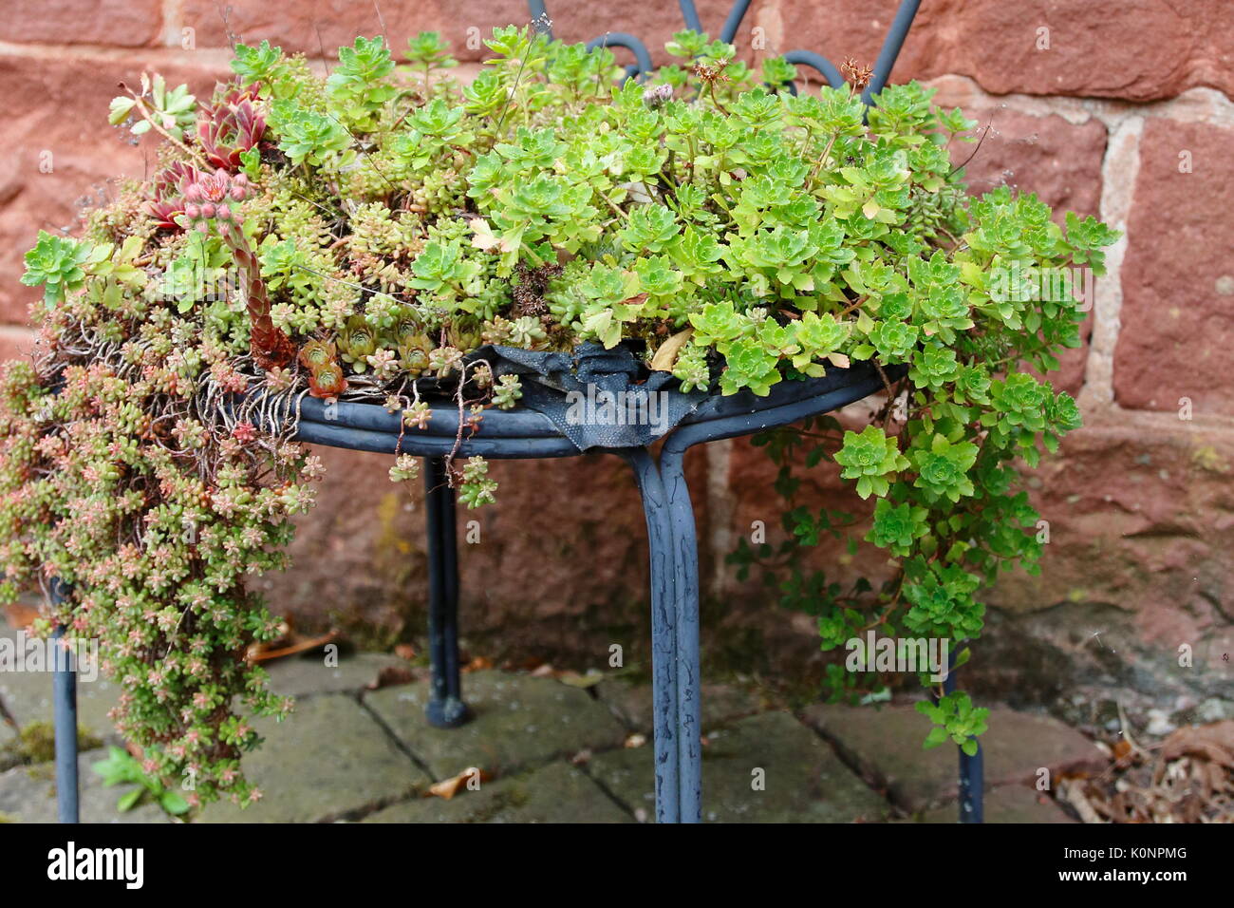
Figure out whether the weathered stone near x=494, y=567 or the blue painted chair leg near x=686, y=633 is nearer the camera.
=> the blue painted chair leg
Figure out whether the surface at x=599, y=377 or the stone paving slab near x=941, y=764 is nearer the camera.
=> the surface at x=599, y=377
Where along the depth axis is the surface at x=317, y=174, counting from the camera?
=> about 88.7 cm
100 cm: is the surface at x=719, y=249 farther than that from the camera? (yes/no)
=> no
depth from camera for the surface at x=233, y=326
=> about 84.6 cm
